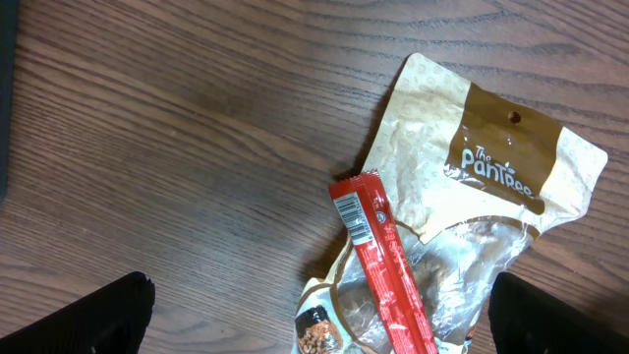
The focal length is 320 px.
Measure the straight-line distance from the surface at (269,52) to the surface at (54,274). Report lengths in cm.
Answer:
Straight line: 23.3 cm.
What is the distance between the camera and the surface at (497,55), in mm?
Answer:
Approximately 195 mm.
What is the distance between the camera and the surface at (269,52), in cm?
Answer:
19.5 cm or so.
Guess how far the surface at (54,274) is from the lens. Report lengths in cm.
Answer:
It's about 24.1 cm away.
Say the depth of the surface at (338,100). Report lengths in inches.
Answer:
Maybe 8.0 in.
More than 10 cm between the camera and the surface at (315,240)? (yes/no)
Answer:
Yes.
